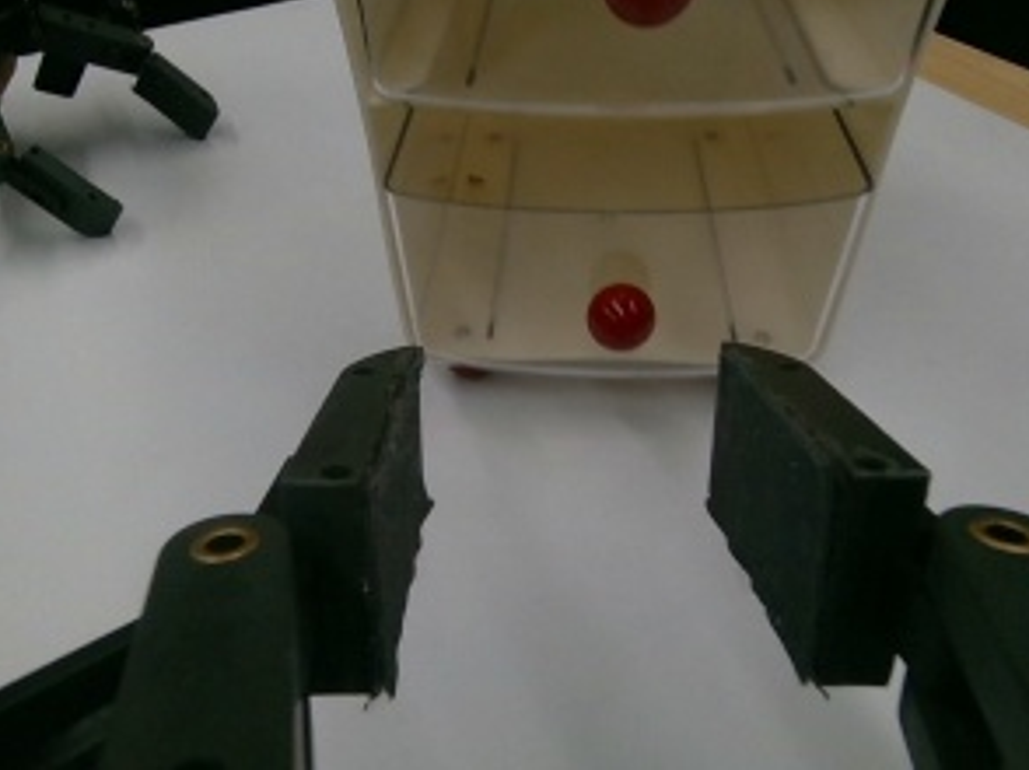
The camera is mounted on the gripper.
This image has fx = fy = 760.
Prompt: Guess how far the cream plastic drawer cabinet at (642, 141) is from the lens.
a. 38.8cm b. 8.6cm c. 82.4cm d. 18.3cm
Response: d

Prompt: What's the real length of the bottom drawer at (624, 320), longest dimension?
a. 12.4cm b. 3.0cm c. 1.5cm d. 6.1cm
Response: a

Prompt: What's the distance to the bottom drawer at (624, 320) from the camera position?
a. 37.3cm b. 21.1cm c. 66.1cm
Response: b

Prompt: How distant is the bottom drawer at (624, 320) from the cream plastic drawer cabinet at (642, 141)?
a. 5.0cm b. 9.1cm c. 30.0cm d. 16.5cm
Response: a

